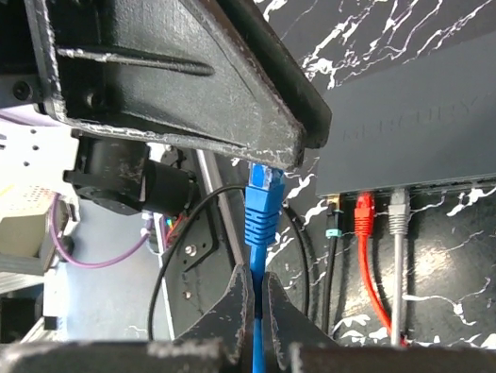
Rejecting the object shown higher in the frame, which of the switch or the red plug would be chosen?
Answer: the red plug
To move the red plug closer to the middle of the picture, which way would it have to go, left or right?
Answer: left
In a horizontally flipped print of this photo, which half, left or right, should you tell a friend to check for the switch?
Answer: left
